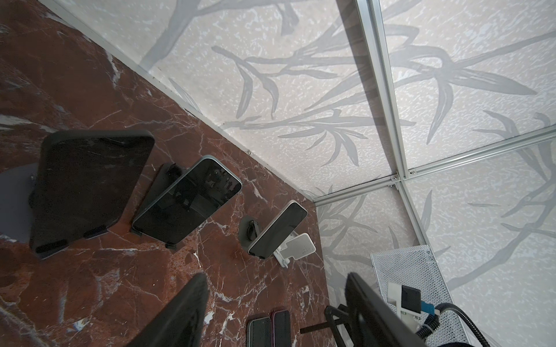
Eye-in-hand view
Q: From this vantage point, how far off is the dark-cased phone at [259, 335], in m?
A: 0.40 m.
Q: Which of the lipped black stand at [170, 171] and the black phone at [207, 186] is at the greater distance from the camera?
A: The lipped black stand.
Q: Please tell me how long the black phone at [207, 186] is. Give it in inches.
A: 6 in.
